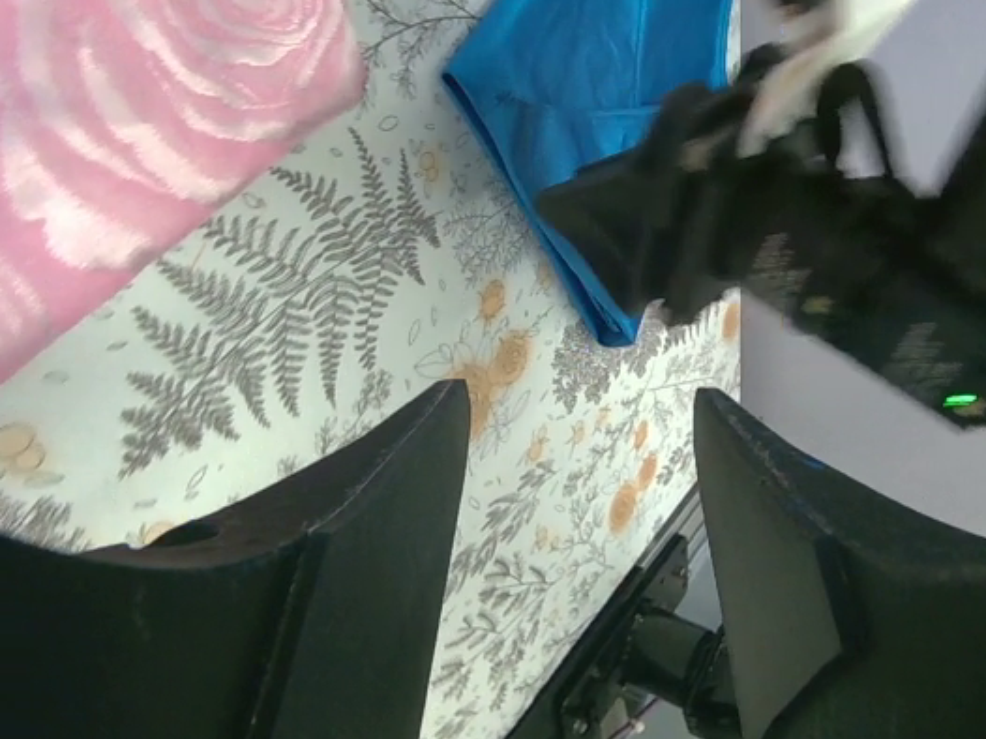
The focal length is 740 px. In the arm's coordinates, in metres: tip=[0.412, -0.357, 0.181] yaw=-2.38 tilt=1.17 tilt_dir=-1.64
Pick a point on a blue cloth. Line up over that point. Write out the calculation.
Blue cloth: at (610, 17)
Spot straight below the gripper: (139, 312)
Gap right in the picture ≈ 0.269 m
Gap up in the picture ≈ 0.126 m
Picture right, in the arm's axes = (cos(yaw), sin(yaw)) = (cos(-2.38), sin(-2.38)) = (-0.724, -0.690)
Picture up, in the arm's axes = (-sin(yaw), cos(yaw)) = (0.690, -0.724)
Move = gap right × picture right + gap up × picture up = 0.269 × (-0.724, -0.690) + 0.126 × (0.690, -0.724) = (-0.108, -0.277) m
Goal = tip + move = (0.412, -0.357) + (-0.108, -0.277) = (0.304, -0.634) m
Length of the move = √((-0.108)² + (-0.277)²) = 0.297 m
Already lined up (within 0.02 m)? 0.297 ≥ 0.02, so no
